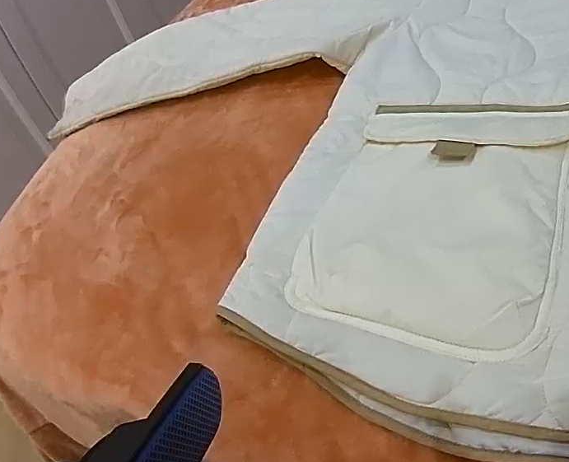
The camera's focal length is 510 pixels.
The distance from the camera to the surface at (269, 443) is 274 mm.
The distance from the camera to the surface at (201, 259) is 372 mm.
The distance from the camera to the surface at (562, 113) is 332 mm.
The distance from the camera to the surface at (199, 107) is 509 mm.
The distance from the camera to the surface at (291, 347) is 284 mm.
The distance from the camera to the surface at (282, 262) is 328 mm.
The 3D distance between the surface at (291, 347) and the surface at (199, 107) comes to 308 mm.
